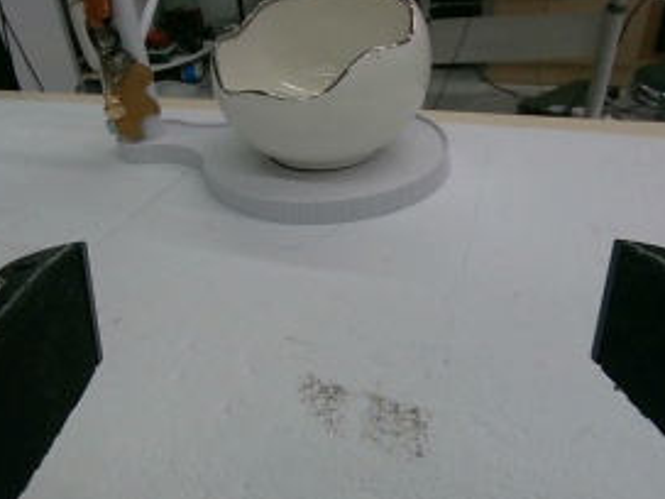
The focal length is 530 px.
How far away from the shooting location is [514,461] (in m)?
0.180

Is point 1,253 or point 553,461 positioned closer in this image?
point 553,461

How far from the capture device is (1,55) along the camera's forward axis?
1.322m

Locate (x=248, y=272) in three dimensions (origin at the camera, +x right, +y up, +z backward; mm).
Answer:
(-44, -12, -273)

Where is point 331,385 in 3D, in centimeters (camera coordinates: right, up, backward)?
(-0.1, -5.3, -20.9)

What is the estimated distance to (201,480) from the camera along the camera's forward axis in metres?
0.175

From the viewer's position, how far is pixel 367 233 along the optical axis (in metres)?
0.300

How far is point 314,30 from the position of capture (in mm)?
365

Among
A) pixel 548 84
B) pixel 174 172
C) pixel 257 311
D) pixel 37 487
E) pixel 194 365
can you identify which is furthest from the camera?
pixel 548 84

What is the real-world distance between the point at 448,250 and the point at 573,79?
2.384 meters

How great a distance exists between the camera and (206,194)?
0.349 meters

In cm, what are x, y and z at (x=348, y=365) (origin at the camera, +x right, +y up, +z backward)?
(0.6, -4.7, -21.7)

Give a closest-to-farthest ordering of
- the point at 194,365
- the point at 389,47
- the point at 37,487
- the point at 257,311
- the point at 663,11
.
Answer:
the point at 37,487
the point at 194,365
the point at 257,311
the point at 389,47
the point at 663,11

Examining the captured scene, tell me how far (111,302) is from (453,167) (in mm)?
235

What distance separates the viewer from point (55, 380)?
0.076 meters

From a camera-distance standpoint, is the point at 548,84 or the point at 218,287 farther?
the point at 548,84

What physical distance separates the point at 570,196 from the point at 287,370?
8.23 inches

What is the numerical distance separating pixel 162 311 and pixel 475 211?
0.606 ft

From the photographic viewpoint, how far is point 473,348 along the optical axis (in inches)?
8.81

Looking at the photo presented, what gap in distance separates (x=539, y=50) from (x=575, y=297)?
5.938ft

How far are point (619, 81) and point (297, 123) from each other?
226.7cm

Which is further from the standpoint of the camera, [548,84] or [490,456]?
[548,84]

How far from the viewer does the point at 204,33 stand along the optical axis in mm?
3107
